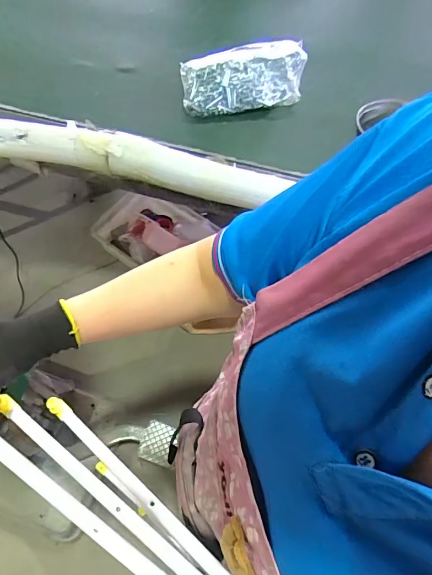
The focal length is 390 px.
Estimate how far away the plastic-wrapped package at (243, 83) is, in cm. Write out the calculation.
Edge pixels: (180, 81), (307, 60)
Actual span ≈ 28.7 cm
Span in pixels = sqrt((307 - 180)^2 + (81 - 60)^2) = 129 px
Distance from the camera = focal length * actual span / span in pixels = 390 * 28.7 / 129 = 86.8 cm
